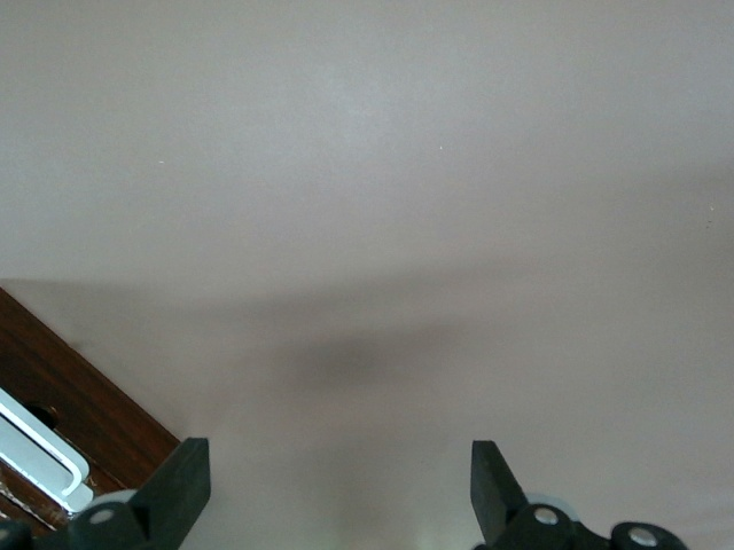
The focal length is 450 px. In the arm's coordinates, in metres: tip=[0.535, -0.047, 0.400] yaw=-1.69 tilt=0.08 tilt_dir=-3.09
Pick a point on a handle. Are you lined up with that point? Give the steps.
Handle: pixel (40, 458)
Spot straight below the gripper: (353, 246)
Error right in the image ≈ -0.298 m
Error up in the image ≈ -0.169 m
Image right, in the arm's axes = (cos(yaw), sin(yaw)) = (cos(-1.69), sin(-1.69)) = (-0.119, -0.993)
Image up, in the arm's axes = (-sin(yaw), cos(yaw)) = (0.993, -0.119)
Move = error right × image right + error up × image up = -0.298 × (-0.119, -0.993) + (-0.169) × (0.993, -0.119) = (-0.132, 0.316) m
New position = tip + move = (0.535, -0.047) + (-0.132, 0.316) = (0.403, 0.269) m
Distance to move = √((-0.132)² + 0.316²) = 0.342 m
Lined up (within 0.02 m)? 0.342 ≥ 0.02, so no
